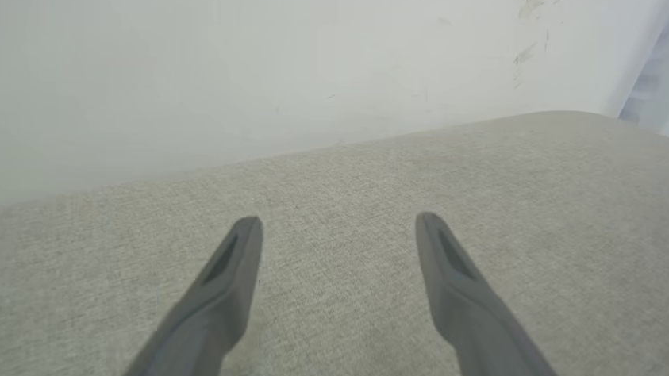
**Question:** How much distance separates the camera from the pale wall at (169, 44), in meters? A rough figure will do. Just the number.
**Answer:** 0.37

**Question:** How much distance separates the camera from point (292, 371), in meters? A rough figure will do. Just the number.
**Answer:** 0.13

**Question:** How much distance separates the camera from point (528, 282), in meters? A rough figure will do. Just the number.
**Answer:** 0.18

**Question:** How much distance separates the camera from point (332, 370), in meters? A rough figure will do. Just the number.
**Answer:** 0.13

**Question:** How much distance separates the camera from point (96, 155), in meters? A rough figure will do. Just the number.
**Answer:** 0.38

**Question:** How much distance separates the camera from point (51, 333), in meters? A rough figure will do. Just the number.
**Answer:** 0.14

